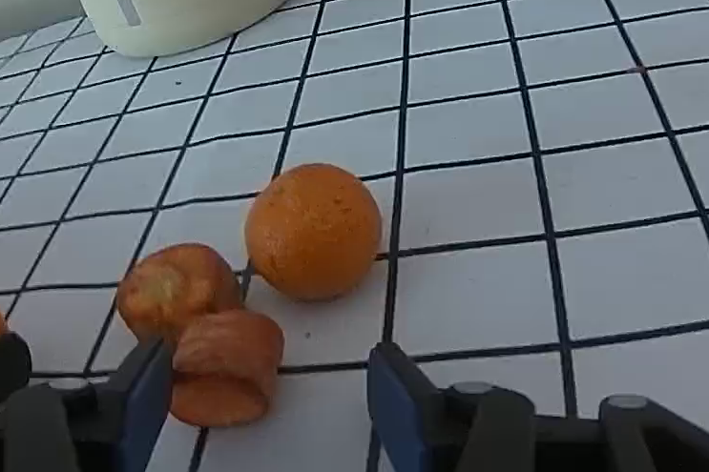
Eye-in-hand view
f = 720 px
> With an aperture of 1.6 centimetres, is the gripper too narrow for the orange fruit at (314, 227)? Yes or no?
yes
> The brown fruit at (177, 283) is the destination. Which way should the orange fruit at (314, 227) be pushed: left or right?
left
